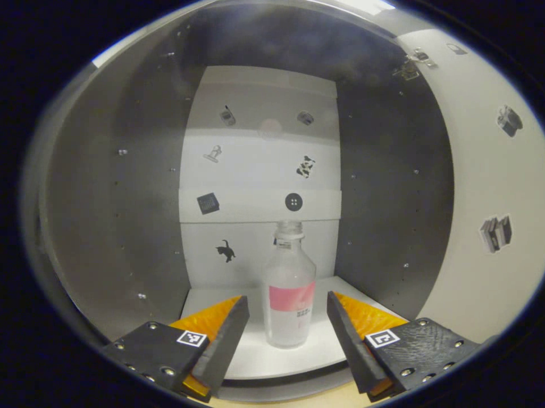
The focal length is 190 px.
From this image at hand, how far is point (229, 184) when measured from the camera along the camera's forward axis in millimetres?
355

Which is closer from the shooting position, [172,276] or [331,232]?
[172,276]

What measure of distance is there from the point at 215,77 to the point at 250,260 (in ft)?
1.67

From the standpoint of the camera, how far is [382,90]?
0.23 meters

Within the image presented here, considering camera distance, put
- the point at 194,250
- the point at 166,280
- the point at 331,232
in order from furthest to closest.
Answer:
the point at 331,232
the point at 194,250
the point at 166,280

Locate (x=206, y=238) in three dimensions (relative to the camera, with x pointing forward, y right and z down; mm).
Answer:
(350, -136, 79)

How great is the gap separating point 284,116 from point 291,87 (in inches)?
4.35

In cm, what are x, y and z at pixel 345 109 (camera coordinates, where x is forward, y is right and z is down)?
(36.6, 17.4, -27.1)

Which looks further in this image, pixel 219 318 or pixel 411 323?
pixel 219 318

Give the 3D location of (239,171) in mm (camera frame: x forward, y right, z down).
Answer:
(359, -68, -74)

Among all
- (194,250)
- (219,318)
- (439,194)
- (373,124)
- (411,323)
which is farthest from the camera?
(194,250)

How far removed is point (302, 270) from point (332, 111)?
1.456ft

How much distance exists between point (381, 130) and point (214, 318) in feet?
1.25

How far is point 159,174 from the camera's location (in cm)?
22.8

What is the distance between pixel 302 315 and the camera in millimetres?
165

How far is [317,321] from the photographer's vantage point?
9.42 inches

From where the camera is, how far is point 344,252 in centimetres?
39.0

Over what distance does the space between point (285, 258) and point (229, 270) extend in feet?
0.81

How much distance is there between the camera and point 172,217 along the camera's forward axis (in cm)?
28.9

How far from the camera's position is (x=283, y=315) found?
16.3cm

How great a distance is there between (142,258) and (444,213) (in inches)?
14.73

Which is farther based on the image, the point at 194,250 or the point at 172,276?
the point at 194,250

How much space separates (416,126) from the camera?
18.4cm
